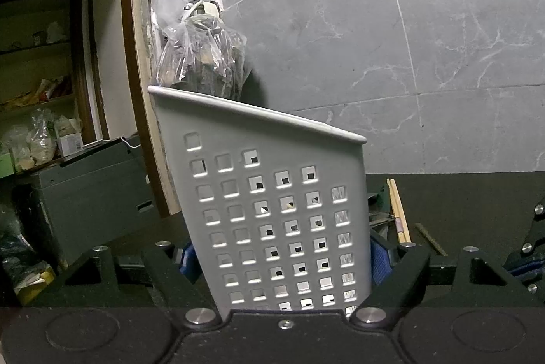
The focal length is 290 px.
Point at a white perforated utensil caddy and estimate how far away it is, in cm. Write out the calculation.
Pixel: (271, 187)
Edges: (180, 203), (366, 195)
Apparent span = √((366 − 180)² + (203 − 195)²) = 186 px
Real span ≈ 7.0 cm
Depth = focal length × real span ÷ apparent span = 290 × 7.0 ÷ 186 = 10.9 cm
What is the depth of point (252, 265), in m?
0.109
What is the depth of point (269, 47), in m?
0.620
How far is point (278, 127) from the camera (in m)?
0.100
